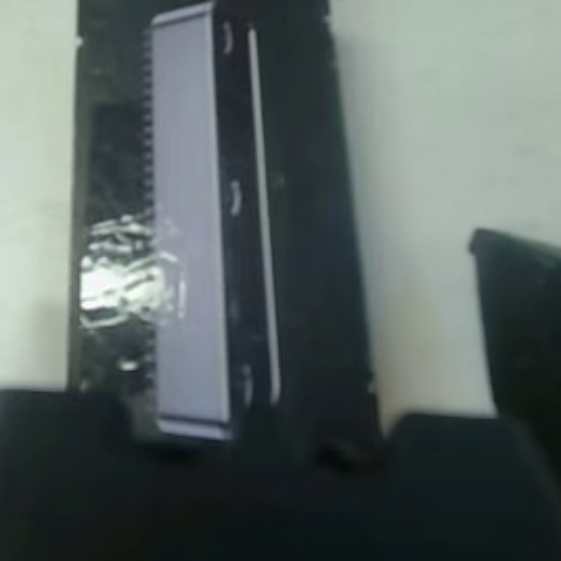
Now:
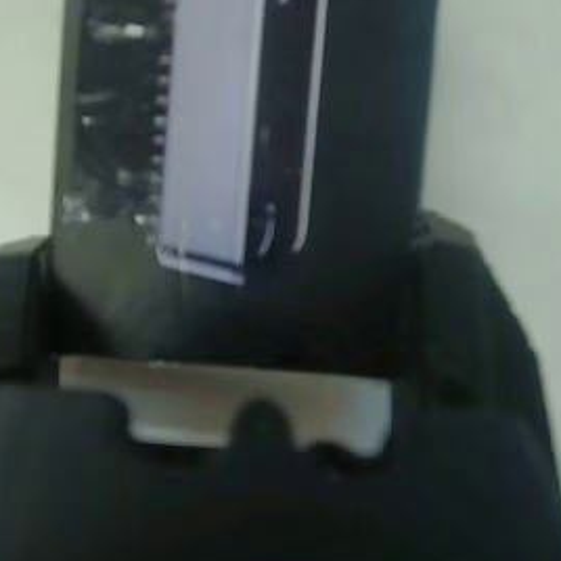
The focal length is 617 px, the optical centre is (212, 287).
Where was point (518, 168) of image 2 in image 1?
out of view
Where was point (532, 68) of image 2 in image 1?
out of view
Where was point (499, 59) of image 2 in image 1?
out of view
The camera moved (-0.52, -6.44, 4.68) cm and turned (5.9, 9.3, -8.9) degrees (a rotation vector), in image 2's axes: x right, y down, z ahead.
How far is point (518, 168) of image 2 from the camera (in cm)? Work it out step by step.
In image 1: out of view, so can't triangulate
Depth by eye: about 14.7 cm
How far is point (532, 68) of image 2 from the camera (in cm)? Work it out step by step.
In image 1: out of view, so can't triangulate
Depth by eye: about 15.9 cm
